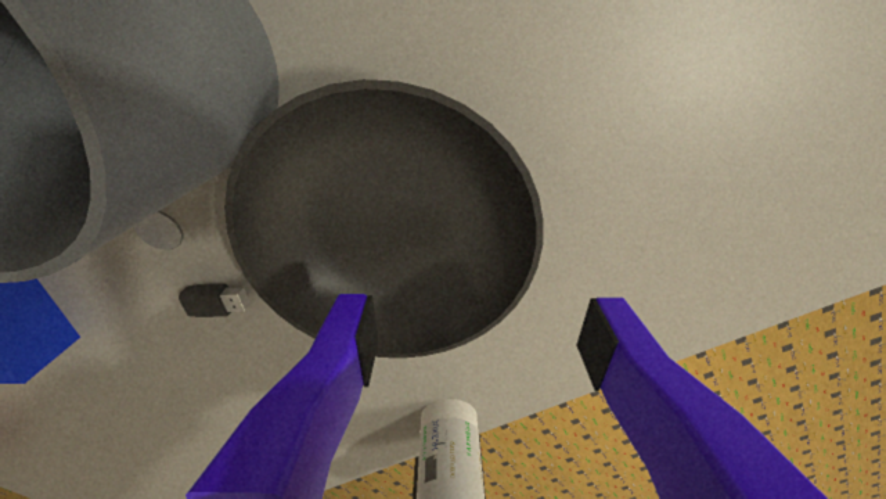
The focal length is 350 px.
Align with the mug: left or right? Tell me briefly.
Left, I think.
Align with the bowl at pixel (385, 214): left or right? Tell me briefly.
Left, I think.
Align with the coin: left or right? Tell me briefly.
Left, I think.
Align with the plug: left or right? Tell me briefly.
Left, I think.
